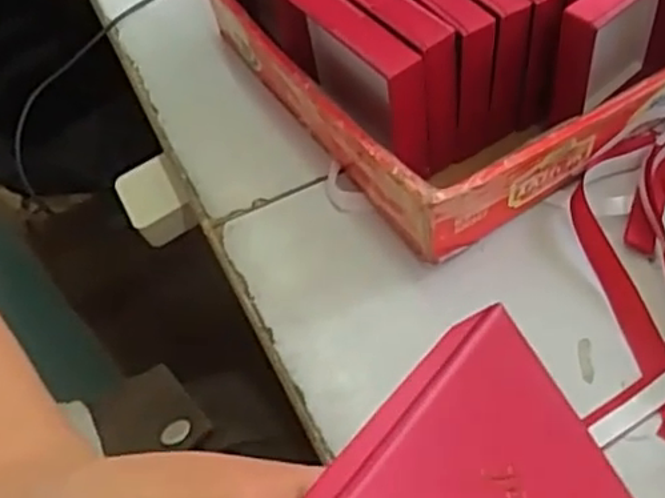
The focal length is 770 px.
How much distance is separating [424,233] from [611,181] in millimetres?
124

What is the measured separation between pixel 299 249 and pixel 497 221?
104 millimetres

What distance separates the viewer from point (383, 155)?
0.370 metres

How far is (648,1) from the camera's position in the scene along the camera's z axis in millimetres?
410

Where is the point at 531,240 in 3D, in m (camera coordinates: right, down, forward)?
(0.105, -0.004, 0.398)

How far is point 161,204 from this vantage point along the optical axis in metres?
0.477

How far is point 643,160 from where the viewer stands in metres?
0.417

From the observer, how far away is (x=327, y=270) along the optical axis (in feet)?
1.334

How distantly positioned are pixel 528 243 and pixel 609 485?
0.614 ft

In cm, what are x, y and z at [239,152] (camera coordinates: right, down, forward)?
(-5.1, -5.7, 45.5)

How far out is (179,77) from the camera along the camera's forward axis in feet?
1.655

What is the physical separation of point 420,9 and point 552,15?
70 millimetres

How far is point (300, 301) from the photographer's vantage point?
1.301ft

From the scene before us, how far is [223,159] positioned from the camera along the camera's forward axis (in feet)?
1.482

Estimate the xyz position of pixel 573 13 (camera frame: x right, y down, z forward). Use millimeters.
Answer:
(119, -117, 360)

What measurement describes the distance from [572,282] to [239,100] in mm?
236

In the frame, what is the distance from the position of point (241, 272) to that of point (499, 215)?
0.439 ft

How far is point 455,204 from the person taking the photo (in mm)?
356
